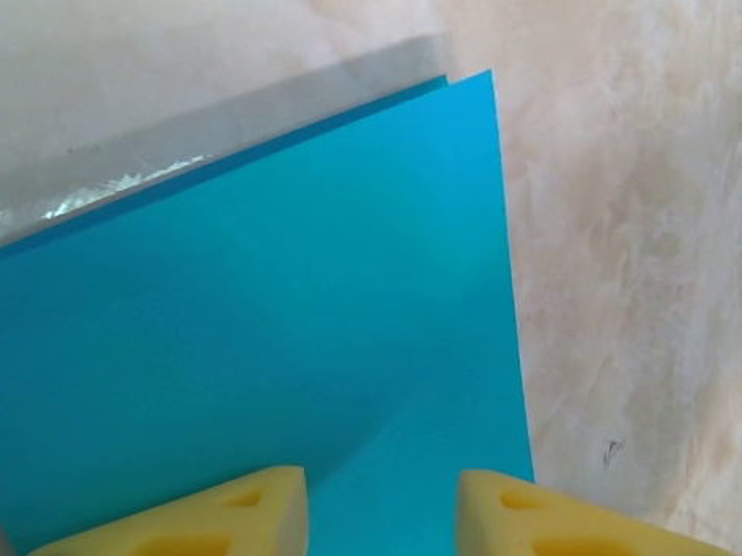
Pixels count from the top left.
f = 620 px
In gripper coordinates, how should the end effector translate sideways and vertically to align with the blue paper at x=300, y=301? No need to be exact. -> Shift 0.01 metres left and 0.03 metres up.
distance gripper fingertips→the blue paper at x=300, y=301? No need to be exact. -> The blue paper at x=300, y=301 is 0.03 metres away.
